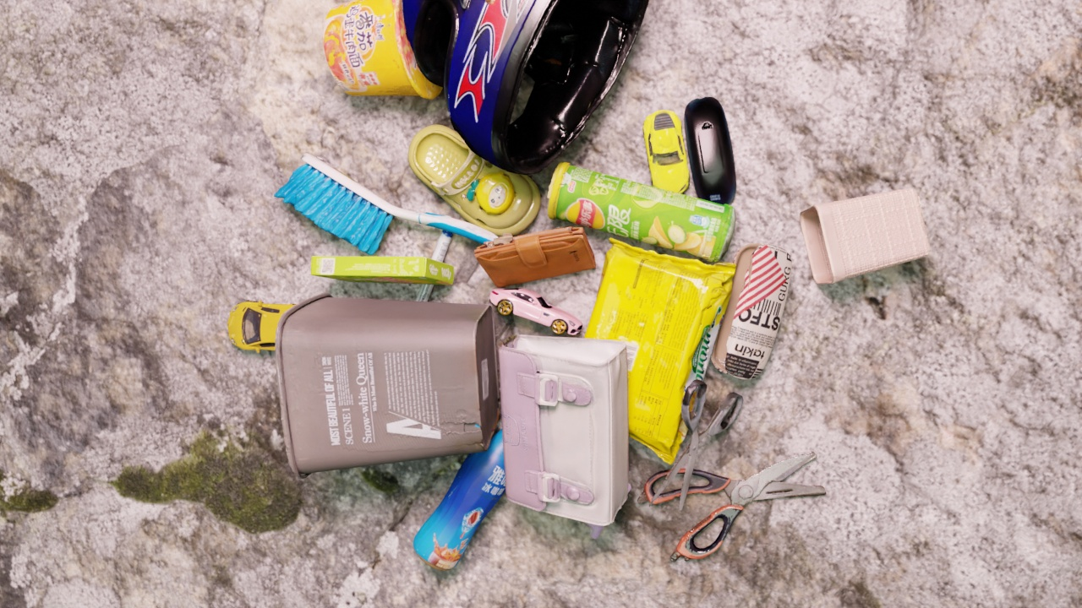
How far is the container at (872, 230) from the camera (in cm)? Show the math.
Edge pixels: (806, 247), (923, 221)
Actual size across the view ≈ 13.7 cm
Apparent size = sqrt((923 - 806)^2 + (247 - 221)^2) = 120 px
Focal length ≈ 780 px
Distance = focal length * actual size / apparent size = 780 * 13.7 / 120 = 89.0 cm
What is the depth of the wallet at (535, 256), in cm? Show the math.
Edge pixels: (481, 266), (589, 244)
Actual size across the view ≈ 13.3 cm
Apparent size = sqrt((589 - 481)^2 + (266 - 244)^2) = 110 px
Distance = focal length * actual size / apparent size = 780 * 13.3 / 110 = 94.3 cm
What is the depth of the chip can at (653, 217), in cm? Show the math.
Edge pixels: (549, 188), (731, 236)
Actual size across the view ≈ 22.7 cm
Apparent size = sqrt((731 - 549)^2 + (236 - 188)^2) = 188 px
Distance = focal length * actual size / apparent size = 780 * 22.7 / 188 = 94.2 cm
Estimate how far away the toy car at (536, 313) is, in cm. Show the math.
Edge pixels: (489, 294), (584, 328)
Actual size across the view ≈ 12.4 cm
Apparent size = sqrt((584 - 489)^2 + (328 - 294)^2) = 101 px
Distance = focal length * actual size / apparent size = 780 * 12.4 / 101 = 95.8 cm
